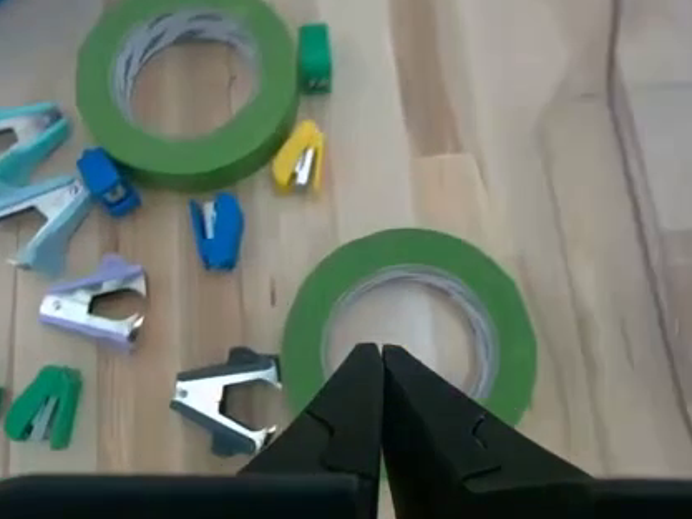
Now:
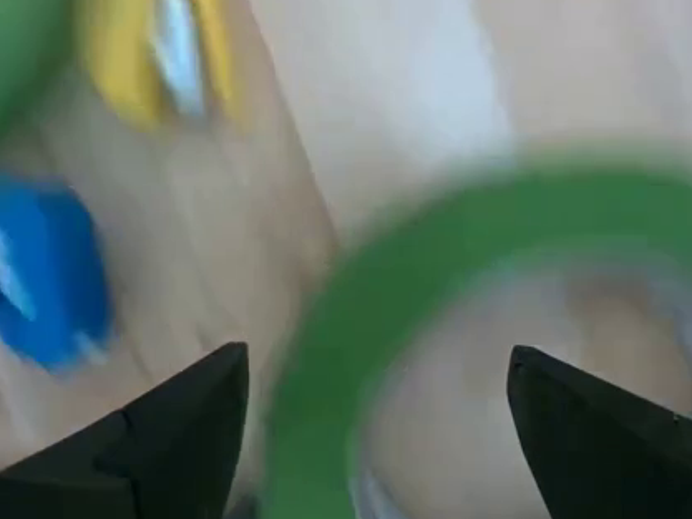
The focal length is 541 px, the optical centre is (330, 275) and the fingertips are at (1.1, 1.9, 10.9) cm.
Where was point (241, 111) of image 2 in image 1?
[316, 196]
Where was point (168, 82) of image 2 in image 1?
[296, 175]
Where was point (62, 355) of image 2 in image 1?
[216, 265]
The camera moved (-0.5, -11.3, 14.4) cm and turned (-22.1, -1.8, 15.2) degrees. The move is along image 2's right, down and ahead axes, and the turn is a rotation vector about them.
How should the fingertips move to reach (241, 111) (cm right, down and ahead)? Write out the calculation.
Same point in image 1: (316, 196)
Lens distortion: small
Without the rotation = (316, 196) rotated by (22.1, 1.8, -15.2) degrees = (279, -34)
Disparity in y = -34 - 111 = -145 px
Pixels from centre = -34 - 275 = -309 px
Depth = (focal length × move down - pixels from centre × move ahead) / disparity = (541 × (-11.3) - (-309) × 14.4) / (-145) = (-6113.3 - (-4449.6)) / (-145) = -1663.7 / (-145) = 11.5 cm
Right of the camera = (x - centre x) × depth / focal length = (241 - 330) × 11.5 / 541 = -1.9 cm
Down from the camera = (y - centre y) × depth / focal length = (111 - 275) × 11.5 / 541 = -3.5 cm
From the fingertips = (right, down, depth) - fingertips = (-1.9, -3.5, 11.5) - (1.1, 1.9, 10.9) = (-3.0, -5.4, 0.6) cm
Would closing now pinch that exact spot? no
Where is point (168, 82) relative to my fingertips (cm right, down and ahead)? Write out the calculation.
Same point in image 1: (296, 175)
Lens distortion: small
Without the rotation = (296, 175) rotated by (22.1, 1.8, -15.2) degrees = (249, -54)
Disparity in y = -54 - 82 = -136 px
Pixels from centre = -54 - 275 = -329 px
Depth = (focal length × move down - pixels from centre × move ahead) / disparity = (541 × (-11.3) - (-329) × 14.4) / (-136) = (-6113.3 - (-4737.6)) / (-136) = -1375.7 / (-136) = 10.1 cm
Right of the camera = (x - centre x) × depth / focal length = (168 - 330) × 10.1 / 541 = -3.0 cm
Down from the camera = (y - centre y) × depth / focal length = (82 - 275) × 10.1 / 541 = -3.6 cm
From the fingertips = (right, down, depth) - fingertips = (-3.0, -3.6, 10.1) - (1.1, 1.9, 10.9) = (-4.1, -5.5, -0.8) cm
Would closing now pinch that exact spot? no
